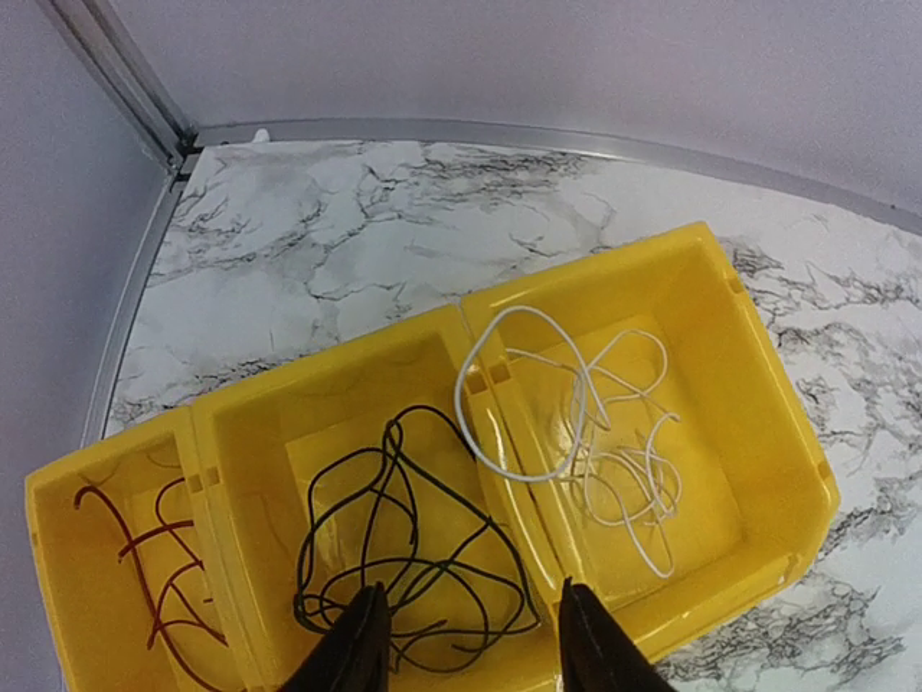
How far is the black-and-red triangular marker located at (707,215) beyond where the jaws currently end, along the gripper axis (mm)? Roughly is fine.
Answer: Can't see any black-and-red triangular marker
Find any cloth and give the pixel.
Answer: Not in the image
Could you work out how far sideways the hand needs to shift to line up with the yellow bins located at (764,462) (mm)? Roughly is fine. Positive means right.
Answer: +137
